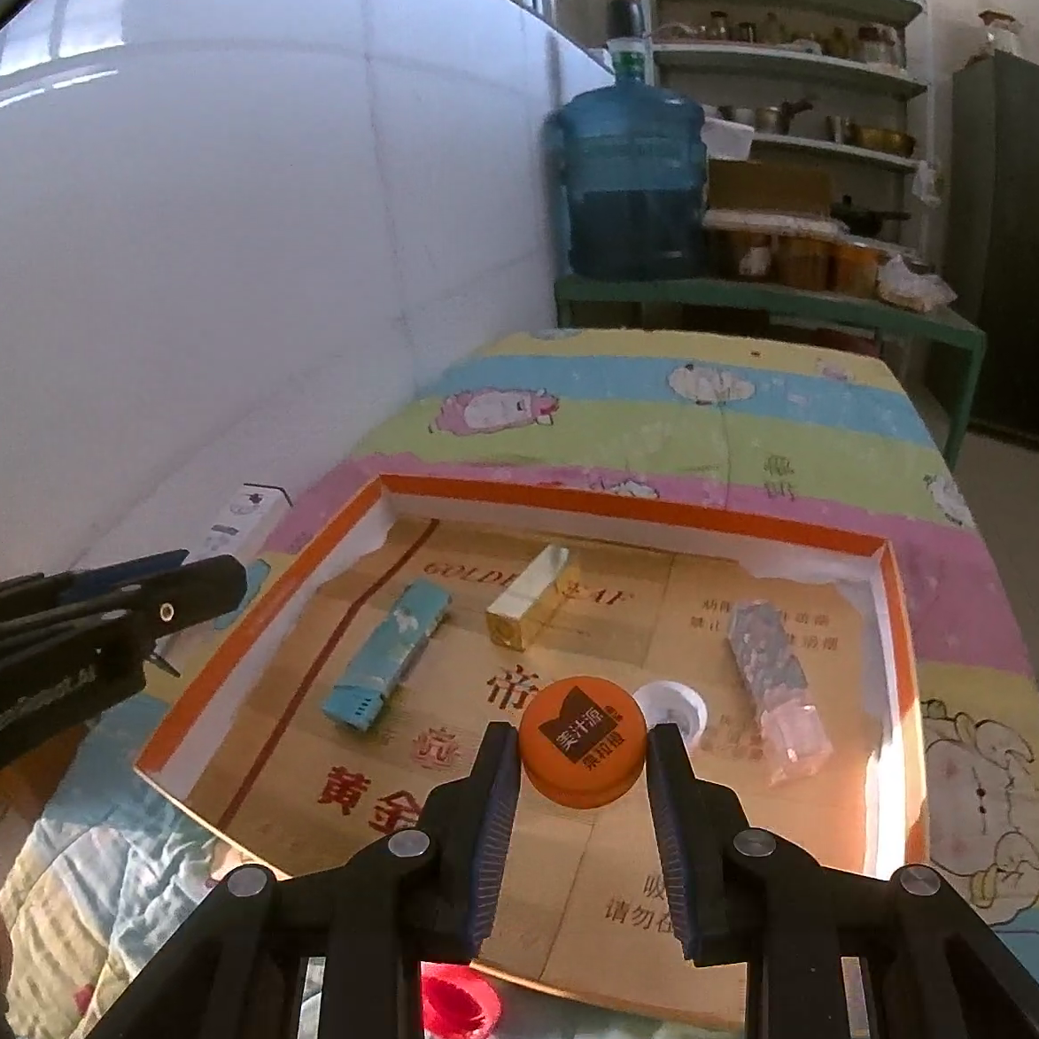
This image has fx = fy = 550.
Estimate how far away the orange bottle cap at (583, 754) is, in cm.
12.7
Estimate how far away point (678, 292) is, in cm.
84.2
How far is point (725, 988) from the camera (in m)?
0.14
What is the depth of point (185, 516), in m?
0.29
